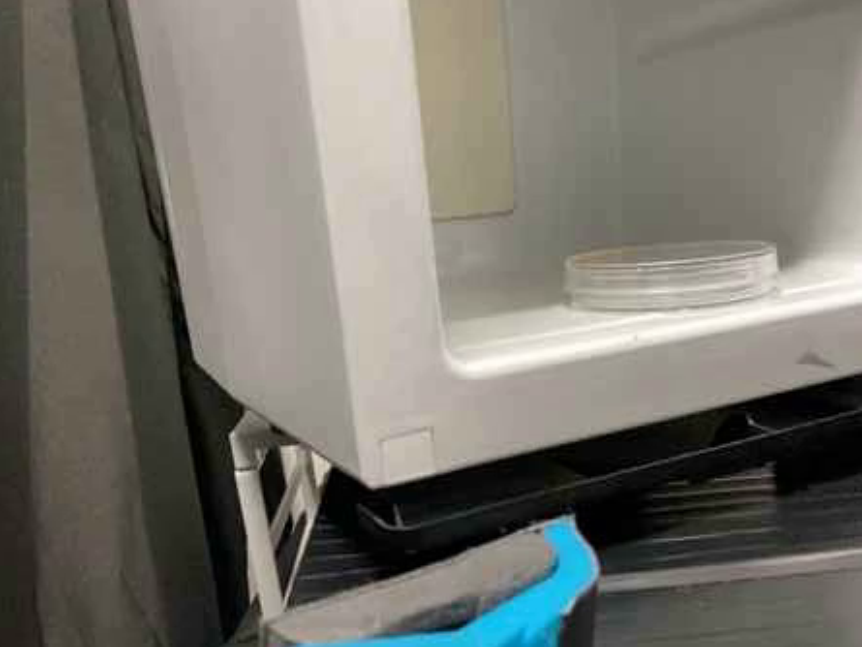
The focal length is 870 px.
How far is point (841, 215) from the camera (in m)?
0.44
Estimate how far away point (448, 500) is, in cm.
28.7
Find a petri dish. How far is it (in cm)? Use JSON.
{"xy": [671, 274], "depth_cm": 35.3}
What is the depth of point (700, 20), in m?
0.51
